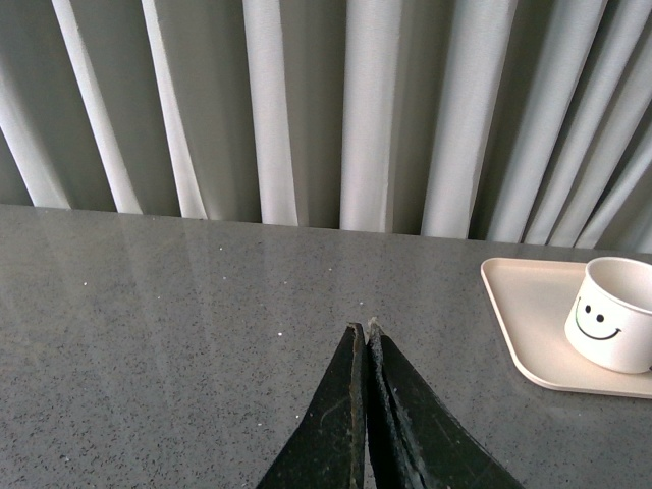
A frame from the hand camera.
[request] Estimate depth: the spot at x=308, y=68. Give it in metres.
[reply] 0.536 m
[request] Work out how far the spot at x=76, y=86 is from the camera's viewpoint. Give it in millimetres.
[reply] 626 mm
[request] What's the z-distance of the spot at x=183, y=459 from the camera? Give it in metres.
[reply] 0.326 m
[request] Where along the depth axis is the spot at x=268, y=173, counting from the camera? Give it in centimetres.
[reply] 61.4 cm
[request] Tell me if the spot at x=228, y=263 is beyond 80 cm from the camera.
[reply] no
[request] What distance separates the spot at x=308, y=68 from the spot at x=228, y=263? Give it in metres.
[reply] 0.284 m
